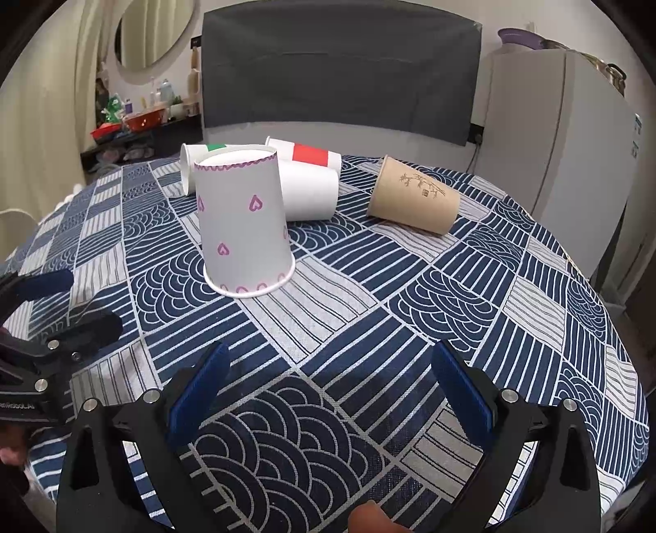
In this picture, how far from the camera is the brown cup seen at (414, 201), in m? Tell me briefly. Answer: Approximately 0.221 m.
In this picture, how far from the camera is the red-banded cup seen at (306, 154), in m? Tell me briefly. Answer: Approximately 0.261 m.
In this picture, how far from the camera is the surface at (315, 252), in m? Tell me briefly. Answer: Approximately 0.214 m.
In this picture, how far from the camera is the yellow-rimmed white cup seen at (310, 189), in m? Tell me briefly. Answer: Approximately 0.215 m.
In this picture, how far from the camera is the surface at (279, 285), in m? Tell me briefly. Answer: Approximately 0.179 m.
